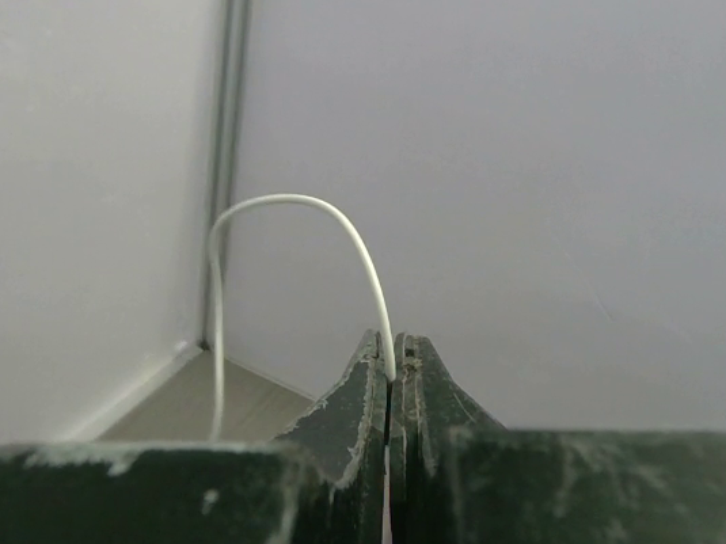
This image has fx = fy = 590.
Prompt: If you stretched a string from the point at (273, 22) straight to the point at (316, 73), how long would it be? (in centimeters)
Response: 8.7

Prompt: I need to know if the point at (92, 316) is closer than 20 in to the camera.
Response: Nope.

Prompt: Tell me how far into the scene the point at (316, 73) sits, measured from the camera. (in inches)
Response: 30.8

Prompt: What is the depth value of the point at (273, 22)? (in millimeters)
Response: 779

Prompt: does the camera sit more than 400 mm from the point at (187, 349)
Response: Yep.

